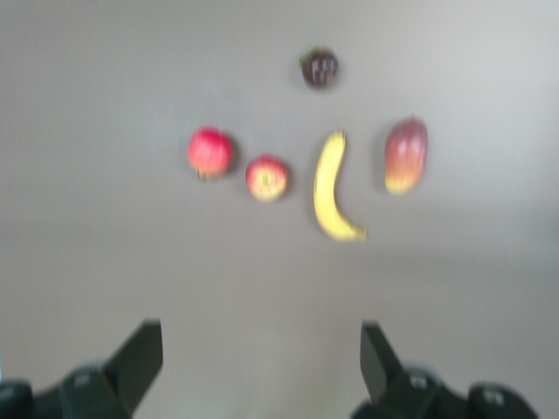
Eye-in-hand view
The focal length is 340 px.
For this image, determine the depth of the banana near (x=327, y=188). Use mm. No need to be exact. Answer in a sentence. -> The banana near (x=327, y=188) has a depth from the camera of 584 mm.
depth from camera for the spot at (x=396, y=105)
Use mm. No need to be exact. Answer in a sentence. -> The z-distance from the camera to the spot at (x=396, y=105) is 585 mm.
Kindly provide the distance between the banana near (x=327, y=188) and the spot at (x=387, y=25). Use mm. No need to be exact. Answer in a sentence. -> A straight line from the banana near (x=327, y=188) to the spot at (x=387, y=25) would be 292 mm long.
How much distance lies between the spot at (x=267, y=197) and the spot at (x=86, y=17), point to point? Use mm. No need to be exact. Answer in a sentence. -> Between the spot at (x=267, y=197) and the spot at (x=86, y=17), the distance is 484 mm.
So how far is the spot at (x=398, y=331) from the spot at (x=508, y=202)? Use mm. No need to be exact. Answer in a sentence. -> Measured in 3D, the distance from the spot at (x=398, y=331) to the spot at (x=508, y=202) is 305 mm.
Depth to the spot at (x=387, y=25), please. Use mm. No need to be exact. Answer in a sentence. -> The estimated depth of the spot at (x=387, y=25) from the camera is 568 mm.
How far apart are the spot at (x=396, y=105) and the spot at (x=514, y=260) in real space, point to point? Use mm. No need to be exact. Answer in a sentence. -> Between the spot at (x=396, y=105) and the spot at (x=514, y=260), the distance is 348 mm.
